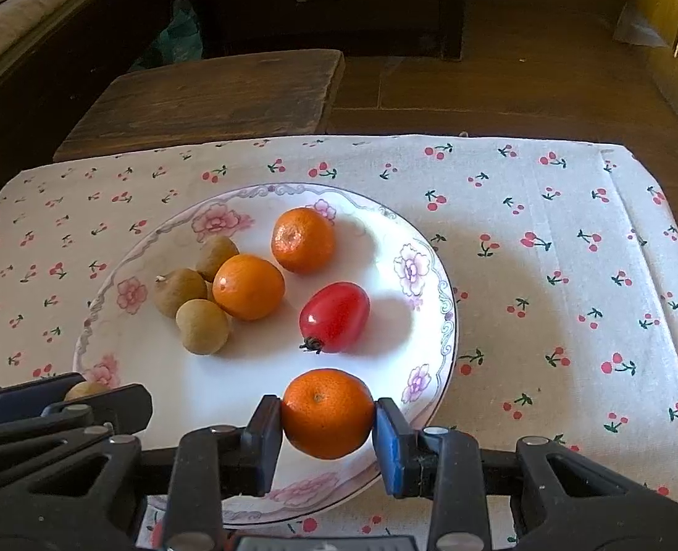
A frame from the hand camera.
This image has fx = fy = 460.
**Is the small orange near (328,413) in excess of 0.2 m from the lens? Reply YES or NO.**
NO.

